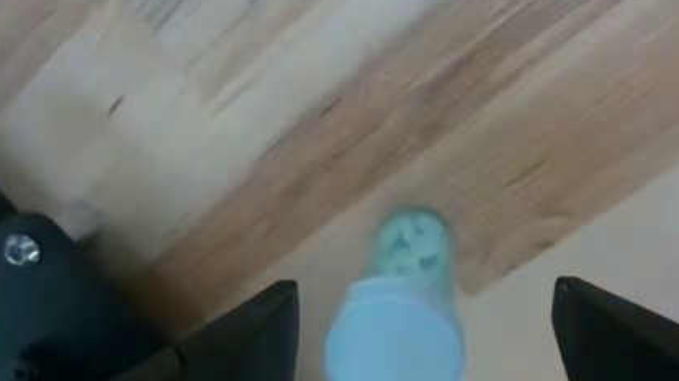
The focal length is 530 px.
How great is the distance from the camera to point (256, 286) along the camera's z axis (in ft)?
0.660

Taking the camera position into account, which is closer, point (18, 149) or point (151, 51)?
point (151, 51)

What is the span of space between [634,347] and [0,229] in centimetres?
18.4

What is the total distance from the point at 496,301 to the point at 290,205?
0.081 metres

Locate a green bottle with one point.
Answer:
[398,331]

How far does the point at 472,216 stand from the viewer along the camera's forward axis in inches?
7.02

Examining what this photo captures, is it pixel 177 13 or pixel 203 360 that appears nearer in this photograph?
pixel 203 360

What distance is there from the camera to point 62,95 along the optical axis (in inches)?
7.77

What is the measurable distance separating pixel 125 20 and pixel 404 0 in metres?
0.094

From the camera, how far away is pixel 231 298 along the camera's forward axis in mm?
204

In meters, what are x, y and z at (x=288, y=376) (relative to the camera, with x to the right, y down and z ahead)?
(-0.009, 0.034, 0.096)

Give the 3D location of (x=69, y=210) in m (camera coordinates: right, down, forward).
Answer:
(-0.103, 0.008, 0.210)

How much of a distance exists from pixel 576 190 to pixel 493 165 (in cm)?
2.9

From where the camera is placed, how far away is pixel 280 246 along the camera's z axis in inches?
7.72

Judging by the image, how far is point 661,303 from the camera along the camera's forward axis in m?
0.173

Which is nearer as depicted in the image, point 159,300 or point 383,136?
point 383,136

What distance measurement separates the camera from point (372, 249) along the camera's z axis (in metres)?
0.188

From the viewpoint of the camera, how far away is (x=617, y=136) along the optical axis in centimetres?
16.2
